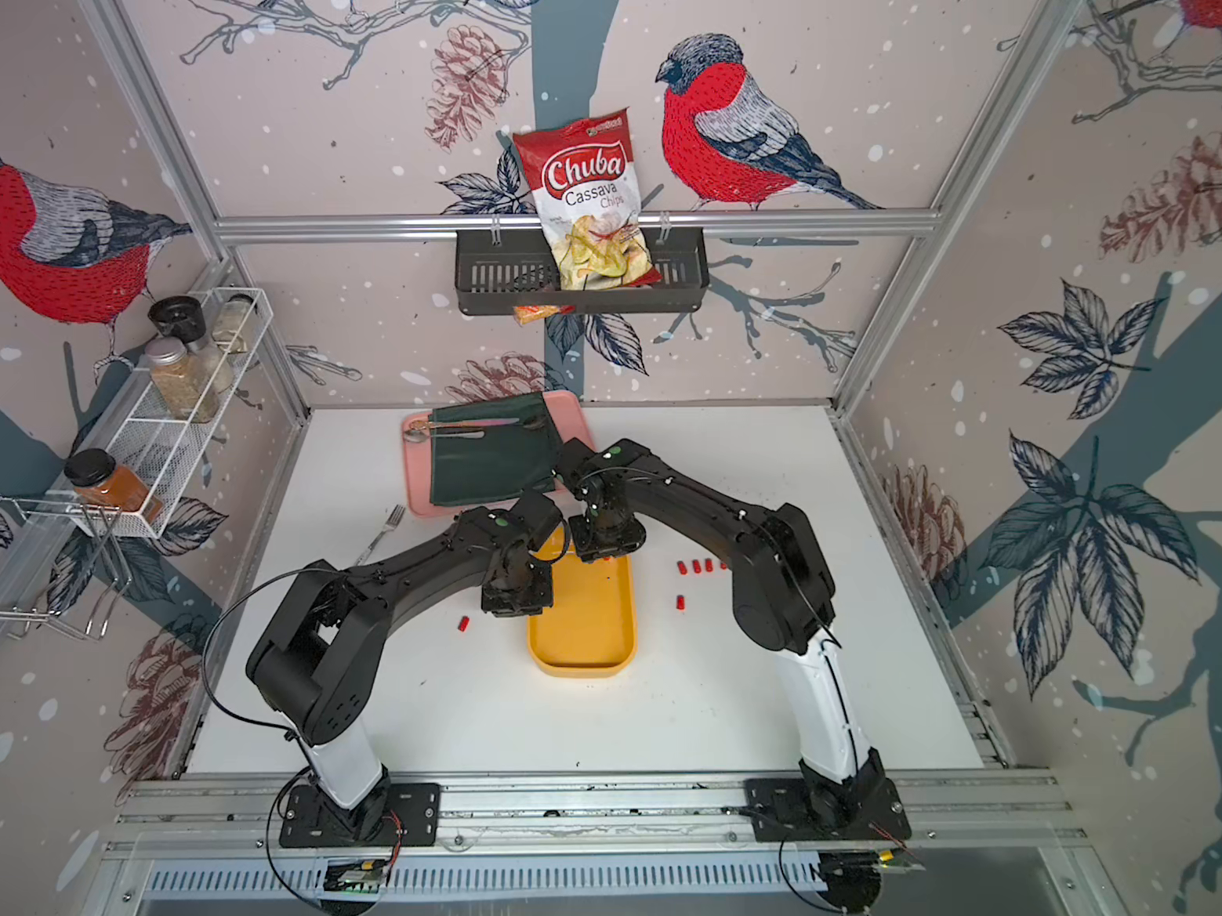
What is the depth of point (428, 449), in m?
1.171
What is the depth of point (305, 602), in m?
0.484
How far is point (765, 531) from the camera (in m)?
0.589
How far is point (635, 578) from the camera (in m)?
0.985
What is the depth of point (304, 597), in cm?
48.5
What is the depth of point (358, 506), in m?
1.071
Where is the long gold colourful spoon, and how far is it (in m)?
(418, 421), 1.207 m
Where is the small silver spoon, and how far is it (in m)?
(413, 434), 1.166 m
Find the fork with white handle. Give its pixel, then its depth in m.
(393, 519), 1.052 m
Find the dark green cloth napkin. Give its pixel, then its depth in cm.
(459, 466), 112.2 cm
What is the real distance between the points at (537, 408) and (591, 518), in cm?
46.2
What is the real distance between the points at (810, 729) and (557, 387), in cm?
80.8
